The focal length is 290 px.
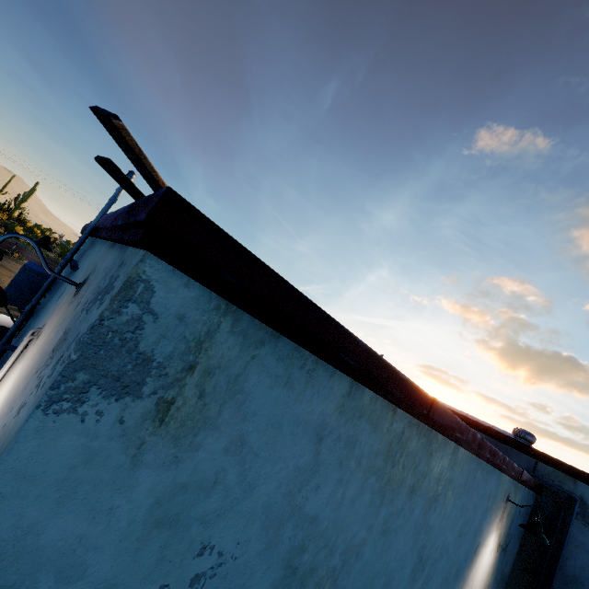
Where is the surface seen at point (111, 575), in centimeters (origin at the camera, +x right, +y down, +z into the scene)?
(-87, 134, 141)

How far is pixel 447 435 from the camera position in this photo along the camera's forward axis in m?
3.41

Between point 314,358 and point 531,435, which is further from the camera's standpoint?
point 531,435

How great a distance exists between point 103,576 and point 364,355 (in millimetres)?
1838

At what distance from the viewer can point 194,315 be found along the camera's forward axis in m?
1.44

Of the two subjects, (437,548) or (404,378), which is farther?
(437,548)

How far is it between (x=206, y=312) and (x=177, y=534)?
1.22 m

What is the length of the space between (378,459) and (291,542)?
101cm

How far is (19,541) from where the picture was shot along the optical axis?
1165 mm

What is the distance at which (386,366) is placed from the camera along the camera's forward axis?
2363 millimetres

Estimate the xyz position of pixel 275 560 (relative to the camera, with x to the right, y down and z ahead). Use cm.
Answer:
(-13, 188, 208)

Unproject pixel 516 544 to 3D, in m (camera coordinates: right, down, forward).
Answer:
(5.48, 6.16, 7.27)

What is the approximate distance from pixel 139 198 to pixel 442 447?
401 centimetres

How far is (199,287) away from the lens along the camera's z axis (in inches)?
56.1

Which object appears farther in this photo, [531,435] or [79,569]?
[531,435]

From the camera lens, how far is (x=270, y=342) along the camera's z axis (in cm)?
174

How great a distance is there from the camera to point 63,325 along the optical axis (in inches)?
67.5

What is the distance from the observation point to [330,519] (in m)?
2.40

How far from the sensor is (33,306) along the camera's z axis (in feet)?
11.0

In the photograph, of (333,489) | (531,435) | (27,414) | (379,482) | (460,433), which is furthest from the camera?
(531,435)

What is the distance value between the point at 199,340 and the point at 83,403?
519 millimetres

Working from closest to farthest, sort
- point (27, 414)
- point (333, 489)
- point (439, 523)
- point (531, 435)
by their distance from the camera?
point (27, 414) < point (333, 489) < point (439, 523) < point (531, 435)

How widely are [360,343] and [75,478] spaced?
170 centimetres
